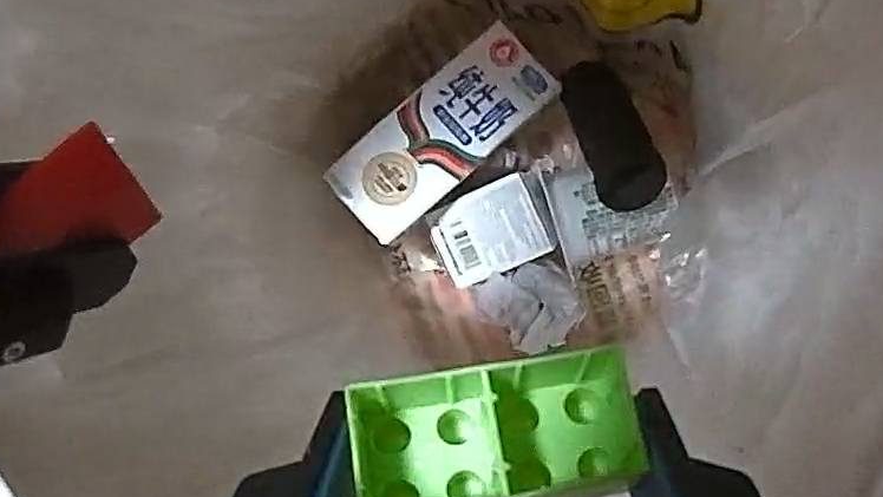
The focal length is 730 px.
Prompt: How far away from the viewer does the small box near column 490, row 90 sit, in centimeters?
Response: Around 34.9 centimeters.

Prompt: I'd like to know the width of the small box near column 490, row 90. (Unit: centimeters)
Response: Around 4.9 centimeters.

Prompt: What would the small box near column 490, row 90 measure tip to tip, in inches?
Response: Around 4.5 inches.

